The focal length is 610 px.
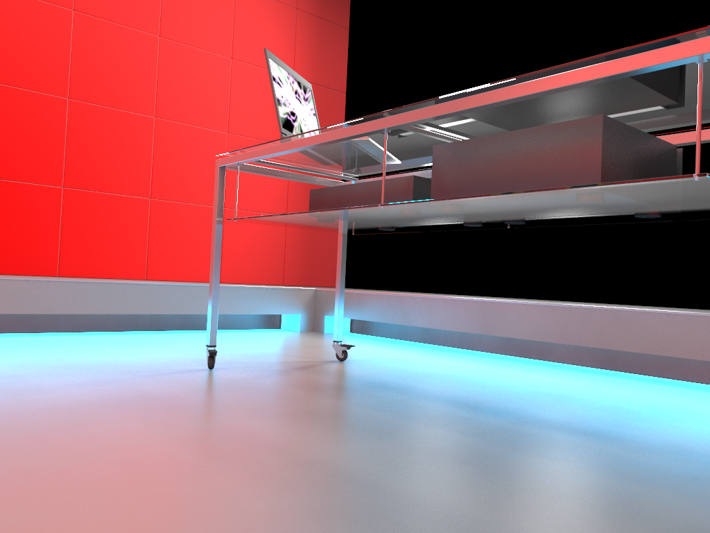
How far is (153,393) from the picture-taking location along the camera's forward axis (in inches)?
60.0

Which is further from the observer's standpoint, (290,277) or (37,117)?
(290,277)

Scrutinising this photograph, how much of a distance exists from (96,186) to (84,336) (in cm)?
114

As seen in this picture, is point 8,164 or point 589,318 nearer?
point 589,318

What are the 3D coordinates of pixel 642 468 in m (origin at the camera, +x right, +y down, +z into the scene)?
(0.50, 0.35, 1.07)

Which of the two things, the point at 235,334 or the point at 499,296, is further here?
the point at 499,296

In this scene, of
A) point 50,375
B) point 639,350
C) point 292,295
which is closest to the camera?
point 50,375

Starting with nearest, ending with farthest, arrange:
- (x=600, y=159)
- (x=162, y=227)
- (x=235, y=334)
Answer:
(x=600, y=159) < (x=235, y=334) < (x=162, y=227)

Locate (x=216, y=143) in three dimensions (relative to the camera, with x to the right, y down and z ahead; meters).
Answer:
(-0.91, -0.81, 4.04)

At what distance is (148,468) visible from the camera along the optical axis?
0.95 m

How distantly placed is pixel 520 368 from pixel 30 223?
8.71 ft

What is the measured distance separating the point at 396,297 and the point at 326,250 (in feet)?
5.40

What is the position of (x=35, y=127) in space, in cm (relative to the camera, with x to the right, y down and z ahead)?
(-174, -75, 333)

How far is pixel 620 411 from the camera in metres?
1.58

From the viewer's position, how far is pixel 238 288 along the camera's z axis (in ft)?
10.7

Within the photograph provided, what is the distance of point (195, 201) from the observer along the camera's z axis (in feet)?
12.9

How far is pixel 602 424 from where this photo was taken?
1.41m

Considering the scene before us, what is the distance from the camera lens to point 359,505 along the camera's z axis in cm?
83

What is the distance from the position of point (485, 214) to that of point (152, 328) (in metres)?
2.21

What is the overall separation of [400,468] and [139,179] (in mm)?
3155

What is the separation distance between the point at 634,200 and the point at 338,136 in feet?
2.31

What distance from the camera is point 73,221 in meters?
3.47

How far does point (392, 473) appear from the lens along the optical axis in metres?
0.97
